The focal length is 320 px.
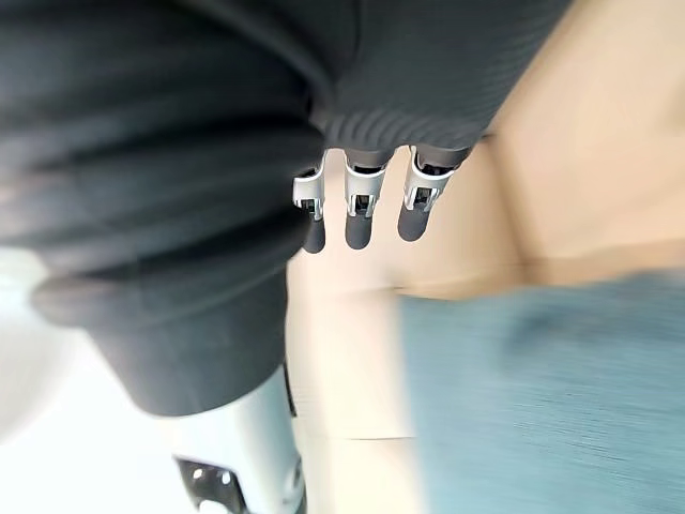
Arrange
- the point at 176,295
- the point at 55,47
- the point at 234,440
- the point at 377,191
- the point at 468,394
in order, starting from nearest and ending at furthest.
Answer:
the point at 55,47 < the point at 176,295 < the point at 234,440 < the point at 377,191 < the point at 468,394

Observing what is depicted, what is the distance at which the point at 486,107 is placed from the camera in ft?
0.26

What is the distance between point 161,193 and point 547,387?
371mm

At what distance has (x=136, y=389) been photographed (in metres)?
0.07

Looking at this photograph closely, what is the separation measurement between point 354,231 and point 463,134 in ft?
0.35

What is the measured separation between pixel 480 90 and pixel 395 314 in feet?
1.28

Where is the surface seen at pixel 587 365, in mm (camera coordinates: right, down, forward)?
(211, 79, 270)

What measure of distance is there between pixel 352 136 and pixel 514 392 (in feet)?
1.20

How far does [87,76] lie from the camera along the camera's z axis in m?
0.04

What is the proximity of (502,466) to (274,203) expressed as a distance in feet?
1.35

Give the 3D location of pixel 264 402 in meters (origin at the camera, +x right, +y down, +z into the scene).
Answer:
(-0.017, 0.032, 0.080)

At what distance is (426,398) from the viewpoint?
0.41m

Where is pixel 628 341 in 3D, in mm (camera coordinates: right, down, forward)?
(214, 51, 235)

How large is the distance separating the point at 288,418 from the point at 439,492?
39.7 centimetres

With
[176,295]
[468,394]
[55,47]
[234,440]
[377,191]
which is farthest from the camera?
[468,394]

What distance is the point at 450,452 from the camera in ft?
1.28

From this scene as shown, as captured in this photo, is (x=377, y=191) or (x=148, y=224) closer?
(x=148, y=224)

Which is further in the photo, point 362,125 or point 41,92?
point 362,125

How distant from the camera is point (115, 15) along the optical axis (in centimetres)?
3.6

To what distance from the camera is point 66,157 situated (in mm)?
43

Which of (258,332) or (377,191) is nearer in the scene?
(258,332)

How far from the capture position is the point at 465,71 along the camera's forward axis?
0.219ft

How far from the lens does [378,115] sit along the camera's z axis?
0.07 m
